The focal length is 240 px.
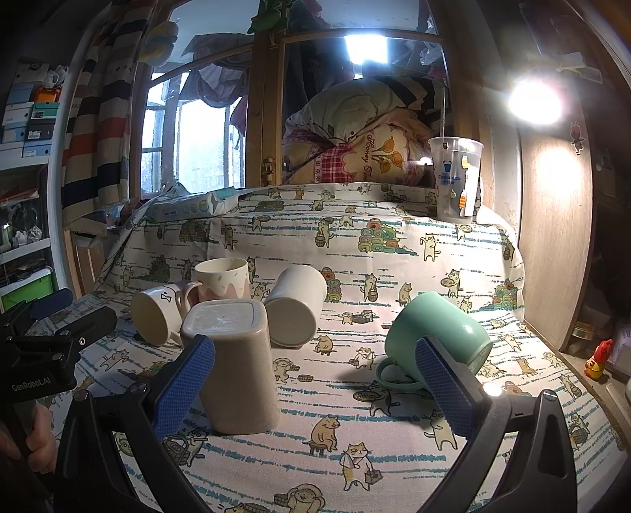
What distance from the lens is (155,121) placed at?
1072 millimetres

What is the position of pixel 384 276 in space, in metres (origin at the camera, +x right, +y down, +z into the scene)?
(0.124, 0.017, 0.427)

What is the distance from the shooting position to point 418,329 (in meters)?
0.21

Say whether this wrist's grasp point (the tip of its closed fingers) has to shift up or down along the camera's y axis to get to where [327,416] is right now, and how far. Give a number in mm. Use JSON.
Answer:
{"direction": "down", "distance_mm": 99}

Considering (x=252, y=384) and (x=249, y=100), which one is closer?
(x=252, y=384)

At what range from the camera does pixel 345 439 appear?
16.3 cm

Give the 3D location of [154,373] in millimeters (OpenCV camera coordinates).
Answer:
(-192, 127, 221)

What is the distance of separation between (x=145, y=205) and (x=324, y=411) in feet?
2.06

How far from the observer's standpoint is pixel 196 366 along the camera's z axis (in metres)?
0.09

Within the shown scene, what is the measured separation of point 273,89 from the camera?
52.0cm

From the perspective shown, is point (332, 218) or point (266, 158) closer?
point (332, 218)

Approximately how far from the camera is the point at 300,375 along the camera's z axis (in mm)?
248

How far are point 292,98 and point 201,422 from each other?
96.8cm

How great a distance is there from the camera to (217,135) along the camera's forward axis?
169.2 centimetres

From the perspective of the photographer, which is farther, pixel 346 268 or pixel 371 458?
pixel 346 268

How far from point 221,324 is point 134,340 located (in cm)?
24.8

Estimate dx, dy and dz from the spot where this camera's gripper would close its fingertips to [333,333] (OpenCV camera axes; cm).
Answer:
(2.4, 5.8, 20.4)

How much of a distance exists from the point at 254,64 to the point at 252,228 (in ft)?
1.68

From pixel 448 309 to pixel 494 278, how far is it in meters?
0.29

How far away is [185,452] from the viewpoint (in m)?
0.13

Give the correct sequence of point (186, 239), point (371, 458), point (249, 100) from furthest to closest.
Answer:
1. point (249, 100)
2. point (186, 239)
3. point (371, 458)

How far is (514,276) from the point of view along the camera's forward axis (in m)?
0.36

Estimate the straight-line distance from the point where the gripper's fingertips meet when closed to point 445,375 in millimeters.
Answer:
72

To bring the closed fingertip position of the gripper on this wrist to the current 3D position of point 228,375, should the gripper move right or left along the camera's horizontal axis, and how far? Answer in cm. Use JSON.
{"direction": "left", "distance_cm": 6.1}

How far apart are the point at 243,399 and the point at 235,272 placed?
0.19 metres

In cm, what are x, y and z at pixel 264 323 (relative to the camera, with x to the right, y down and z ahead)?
(-3.6, 3.9, 16.2)

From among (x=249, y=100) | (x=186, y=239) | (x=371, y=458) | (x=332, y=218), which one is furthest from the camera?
(x=249, y=100)
